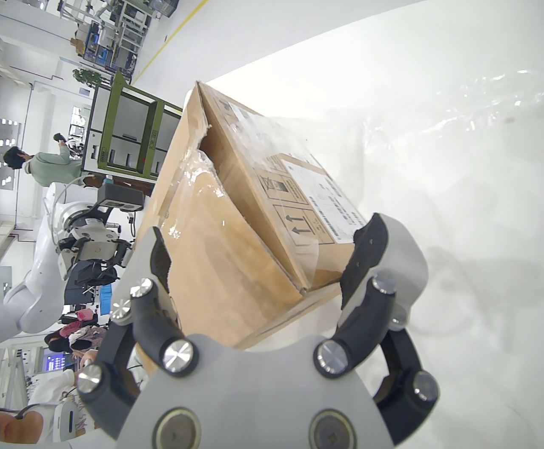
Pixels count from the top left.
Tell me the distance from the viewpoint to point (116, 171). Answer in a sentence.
The distance between the camera and point (116, 171) comes out to 1.518 meters.

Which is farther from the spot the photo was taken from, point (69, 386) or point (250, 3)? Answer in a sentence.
Depth comparison of point (69, 386) and point (250, 3): the farther is point (250, 3).

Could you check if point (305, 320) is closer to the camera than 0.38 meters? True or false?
True.

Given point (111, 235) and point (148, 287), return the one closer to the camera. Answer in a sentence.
In this photo, of point (111, 235) and point (148, 287), the one closer to the camera is point (148, 287).

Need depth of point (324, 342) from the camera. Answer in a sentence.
The estimated depth of point (324, 342) from the camera is 0.059 meters.

